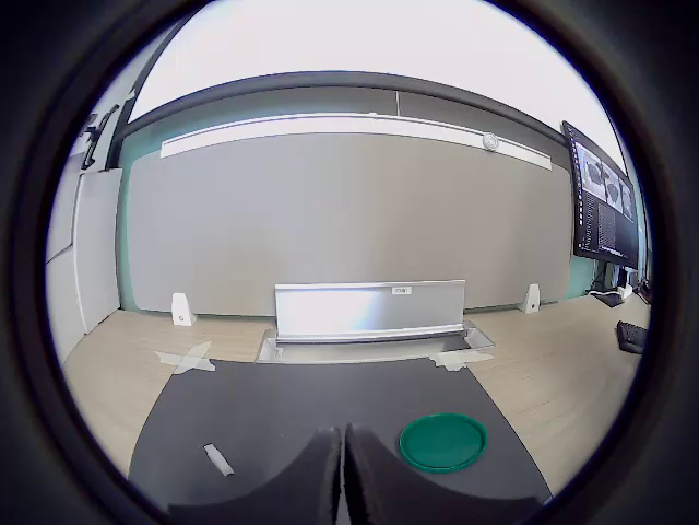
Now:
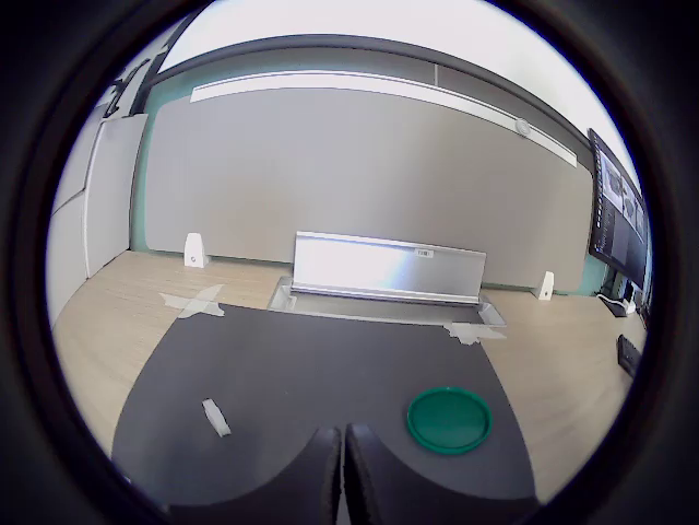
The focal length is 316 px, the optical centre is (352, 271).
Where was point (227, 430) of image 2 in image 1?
[230, 470]
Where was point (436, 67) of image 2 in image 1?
[398, 94]
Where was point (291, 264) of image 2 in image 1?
[273, 317]
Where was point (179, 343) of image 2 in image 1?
[178, 396]
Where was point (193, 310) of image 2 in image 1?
[187, 366]
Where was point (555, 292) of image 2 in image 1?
[542, 302]
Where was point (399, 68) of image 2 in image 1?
[357, 102]
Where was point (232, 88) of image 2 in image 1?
[197, 141]
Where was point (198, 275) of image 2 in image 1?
[187, 333]
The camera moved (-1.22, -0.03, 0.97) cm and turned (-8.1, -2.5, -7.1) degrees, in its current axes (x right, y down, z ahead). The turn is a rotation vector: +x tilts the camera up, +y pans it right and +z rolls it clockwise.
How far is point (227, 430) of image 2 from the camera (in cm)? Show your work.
In image 1: (230, 470)
Lens distortion: too large to triangulate
Depth by eye ≈ 19.0 cm
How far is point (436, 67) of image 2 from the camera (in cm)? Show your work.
In image 1: (398, 94)
Lens distortion: too large to triangulate
Depth by eye ≈ 40.8 cm
